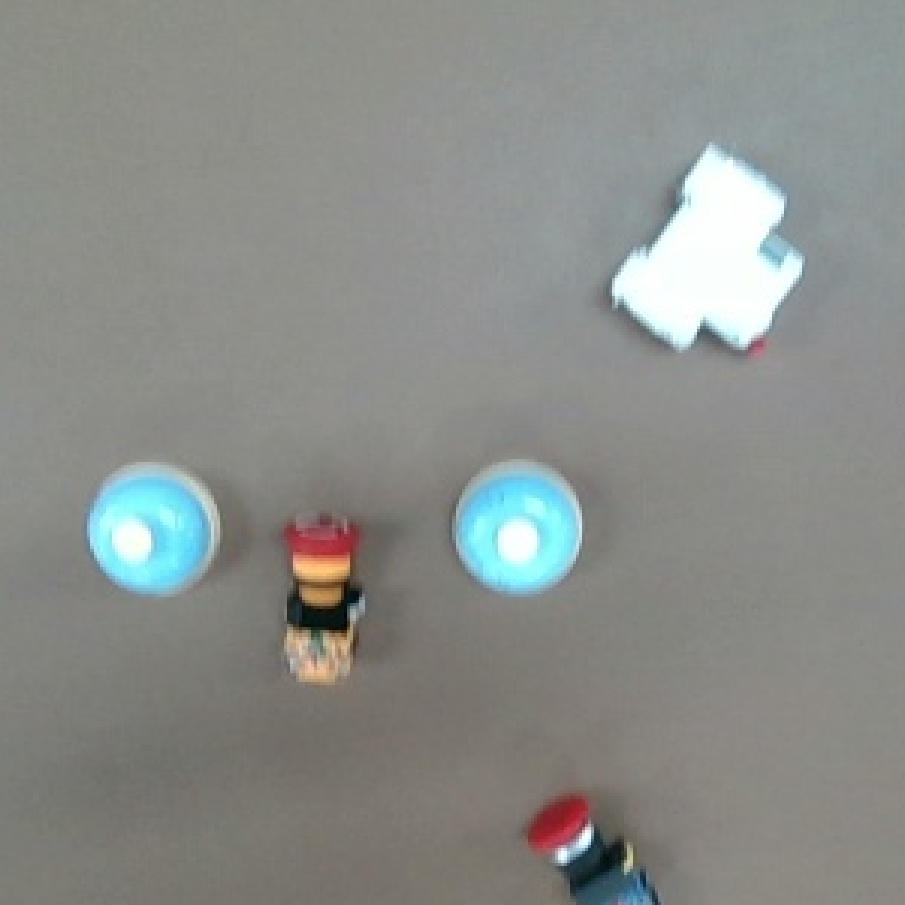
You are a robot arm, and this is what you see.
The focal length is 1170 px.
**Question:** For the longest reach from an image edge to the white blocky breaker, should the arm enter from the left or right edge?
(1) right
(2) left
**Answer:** 2

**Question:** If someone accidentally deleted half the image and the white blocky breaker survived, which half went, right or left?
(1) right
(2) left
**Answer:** 2

